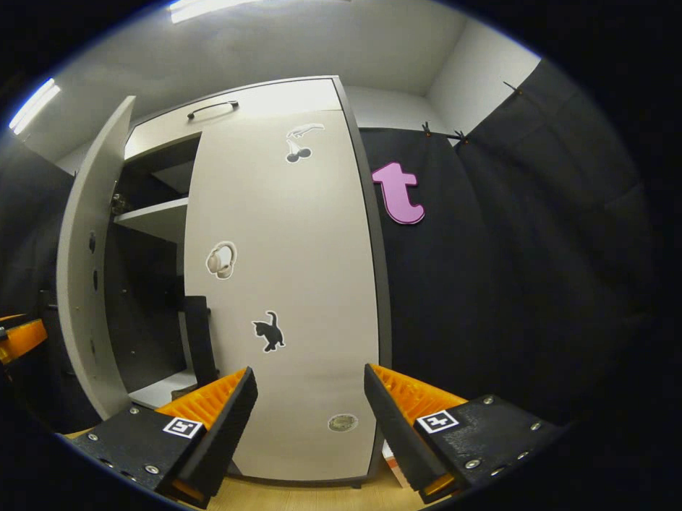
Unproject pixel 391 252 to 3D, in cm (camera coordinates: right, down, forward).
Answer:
(15.4, -1.0, 68.3)

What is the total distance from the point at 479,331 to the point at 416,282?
0.31 metres

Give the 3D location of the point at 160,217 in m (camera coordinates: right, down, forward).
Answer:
(-0.331, -0.084, 0.326)

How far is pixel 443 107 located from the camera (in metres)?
1.26

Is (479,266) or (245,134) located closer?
(245,134)

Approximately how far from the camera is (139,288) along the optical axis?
35.4cm

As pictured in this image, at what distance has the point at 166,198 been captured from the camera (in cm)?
45.5

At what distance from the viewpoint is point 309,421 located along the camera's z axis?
227mm

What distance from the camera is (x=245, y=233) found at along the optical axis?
26.3 cm

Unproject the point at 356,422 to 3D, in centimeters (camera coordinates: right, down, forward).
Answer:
(3.3, 25.3, 23.1)

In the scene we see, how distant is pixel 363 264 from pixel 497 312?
0.67 meters

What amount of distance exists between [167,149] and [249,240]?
12.34 inches

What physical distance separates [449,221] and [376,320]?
593 millimetres

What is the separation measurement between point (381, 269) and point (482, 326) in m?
0.62

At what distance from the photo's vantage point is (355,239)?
272 millimetres

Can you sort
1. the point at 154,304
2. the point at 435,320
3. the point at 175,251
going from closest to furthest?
the point at 154,304, the point at 175,251, the point at 435,320

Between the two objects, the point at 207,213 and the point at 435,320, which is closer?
the point at 207,213

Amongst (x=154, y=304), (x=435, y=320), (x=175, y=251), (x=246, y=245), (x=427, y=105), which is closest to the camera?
(x=246, y=245)

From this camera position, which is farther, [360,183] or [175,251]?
[175,251]

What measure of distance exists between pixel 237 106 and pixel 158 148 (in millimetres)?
183

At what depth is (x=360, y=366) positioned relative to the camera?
0.809 ft

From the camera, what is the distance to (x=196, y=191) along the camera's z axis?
0.885ft

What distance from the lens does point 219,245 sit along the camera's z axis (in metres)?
0.26
